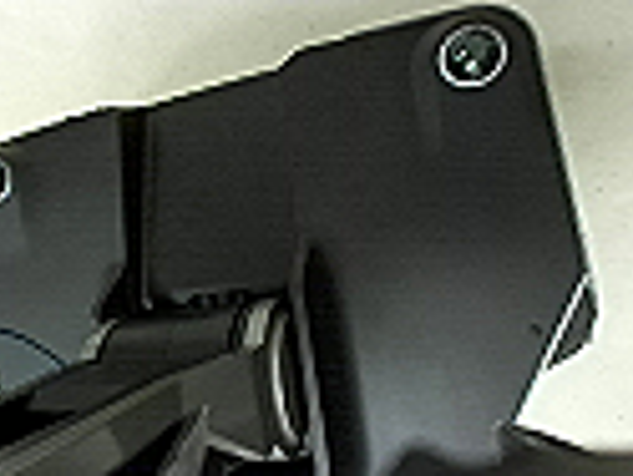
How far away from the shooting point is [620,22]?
587 mm

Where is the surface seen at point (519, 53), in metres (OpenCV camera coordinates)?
(0.168, -0.154, 0.393)

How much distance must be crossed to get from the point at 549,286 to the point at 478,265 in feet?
0.179

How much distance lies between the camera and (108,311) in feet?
1.522

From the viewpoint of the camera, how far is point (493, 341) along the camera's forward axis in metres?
0.381

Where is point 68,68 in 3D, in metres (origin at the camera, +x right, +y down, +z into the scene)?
(-0.430, -0.295, 0.770)

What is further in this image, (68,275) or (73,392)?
(68,275)

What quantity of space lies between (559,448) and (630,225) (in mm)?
584

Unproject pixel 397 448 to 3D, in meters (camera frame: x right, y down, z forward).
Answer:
(0.066, 0.174, 0.384)

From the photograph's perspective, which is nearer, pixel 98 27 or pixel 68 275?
pixel 68 275

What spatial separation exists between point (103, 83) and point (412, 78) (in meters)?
0.625

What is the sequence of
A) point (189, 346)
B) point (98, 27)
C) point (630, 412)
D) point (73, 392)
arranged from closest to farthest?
point (73, 392) < point (189, 346) < point (630, 412) < point (98, 27)

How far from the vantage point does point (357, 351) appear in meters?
0.395

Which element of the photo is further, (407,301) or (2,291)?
(2,291)

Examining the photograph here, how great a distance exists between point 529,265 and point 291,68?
276 millimetres

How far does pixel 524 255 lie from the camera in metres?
0.383

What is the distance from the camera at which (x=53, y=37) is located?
772 millimetres

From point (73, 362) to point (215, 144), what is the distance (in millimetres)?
280

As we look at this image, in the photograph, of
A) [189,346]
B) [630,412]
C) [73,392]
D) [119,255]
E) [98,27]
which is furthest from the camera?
[98,27]

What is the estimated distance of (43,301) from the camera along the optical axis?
498 mm

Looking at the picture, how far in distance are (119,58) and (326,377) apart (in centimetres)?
68.5

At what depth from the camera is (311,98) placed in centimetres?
43.2

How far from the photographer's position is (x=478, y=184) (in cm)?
39.5
